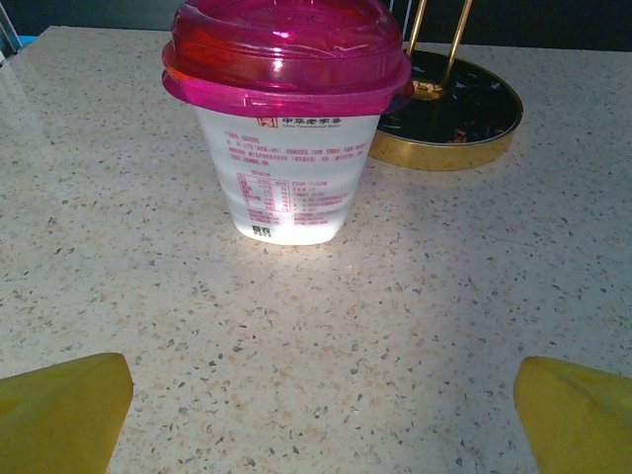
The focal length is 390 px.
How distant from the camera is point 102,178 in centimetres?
24.7

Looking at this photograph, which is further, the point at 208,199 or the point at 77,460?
the point at 208,199

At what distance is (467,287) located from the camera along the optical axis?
0.203 meters

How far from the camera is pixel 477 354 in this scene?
7.02 inches

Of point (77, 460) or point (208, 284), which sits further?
point (208, 284)

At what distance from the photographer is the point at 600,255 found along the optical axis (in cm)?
22.3

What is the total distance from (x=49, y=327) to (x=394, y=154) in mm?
222

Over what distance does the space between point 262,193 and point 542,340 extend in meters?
0.152

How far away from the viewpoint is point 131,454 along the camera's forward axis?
0.474ft

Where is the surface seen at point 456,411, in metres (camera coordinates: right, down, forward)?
(0.059, 0.074, 0.161)

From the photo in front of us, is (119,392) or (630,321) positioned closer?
(119,392)

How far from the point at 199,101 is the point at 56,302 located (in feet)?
0.416

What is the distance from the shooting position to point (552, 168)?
10.88 inches

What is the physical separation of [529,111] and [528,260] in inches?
6.99

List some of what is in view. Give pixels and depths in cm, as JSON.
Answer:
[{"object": "upright pink-lidded cup", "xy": [284, 118], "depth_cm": 14.2}]

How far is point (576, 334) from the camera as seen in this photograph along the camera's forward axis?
187mm

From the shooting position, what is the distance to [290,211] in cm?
19.0

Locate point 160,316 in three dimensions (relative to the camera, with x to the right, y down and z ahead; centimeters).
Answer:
(-7.4, 3.8, 18.3)
